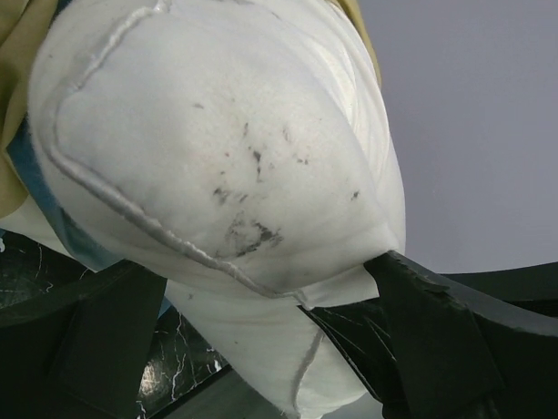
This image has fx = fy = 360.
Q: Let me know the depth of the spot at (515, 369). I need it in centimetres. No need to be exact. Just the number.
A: 7
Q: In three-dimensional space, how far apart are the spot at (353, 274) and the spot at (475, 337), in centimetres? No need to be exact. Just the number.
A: 7
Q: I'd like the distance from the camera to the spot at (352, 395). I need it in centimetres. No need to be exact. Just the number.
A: 22
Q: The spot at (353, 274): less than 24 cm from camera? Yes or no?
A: Yes.
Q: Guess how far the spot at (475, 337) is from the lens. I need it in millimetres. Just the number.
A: 80
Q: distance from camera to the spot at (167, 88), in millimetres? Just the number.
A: 90
